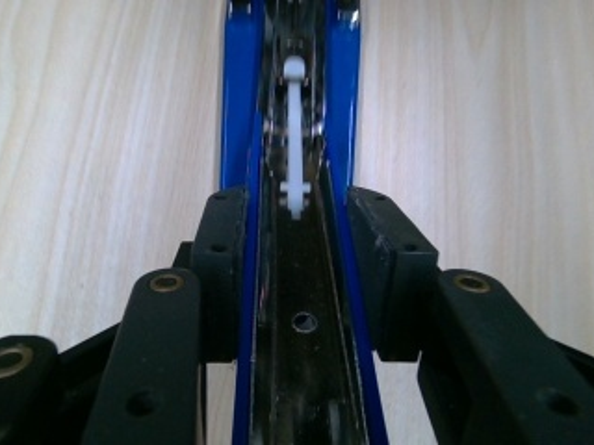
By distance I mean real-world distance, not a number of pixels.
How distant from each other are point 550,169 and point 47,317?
200mm

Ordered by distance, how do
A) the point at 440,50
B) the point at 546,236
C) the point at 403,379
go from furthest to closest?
1. the point at 440,50
2. the point at 546,236
3. the point at 403,379

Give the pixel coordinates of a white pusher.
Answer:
(296, 130)

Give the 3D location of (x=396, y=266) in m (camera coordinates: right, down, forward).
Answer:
(0.017, 0.008, 0.073)

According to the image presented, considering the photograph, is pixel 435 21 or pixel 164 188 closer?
pixel 164 188

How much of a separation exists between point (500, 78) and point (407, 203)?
0.240ft

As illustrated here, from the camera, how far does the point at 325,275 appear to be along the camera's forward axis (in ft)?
0.293

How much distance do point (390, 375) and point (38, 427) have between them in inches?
4.47

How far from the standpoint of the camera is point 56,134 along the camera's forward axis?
0.154 m

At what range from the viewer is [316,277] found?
0.291 feet

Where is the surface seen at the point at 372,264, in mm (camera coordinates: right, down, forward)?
(14, 8, 80)

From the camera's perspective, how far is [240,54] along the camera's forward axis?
0.514ft

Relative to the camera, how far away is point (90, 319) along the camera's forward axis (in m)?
0.136

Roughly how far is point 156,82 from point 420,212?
4.70 inches

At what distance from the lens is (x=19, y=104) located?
156 mm

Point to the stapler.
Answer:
(240, 139)

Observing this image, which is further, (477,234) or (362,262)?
(477,234)

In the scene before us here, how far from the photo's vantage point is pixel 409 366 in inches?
5.51

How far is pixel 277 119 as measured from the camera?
0.131 m
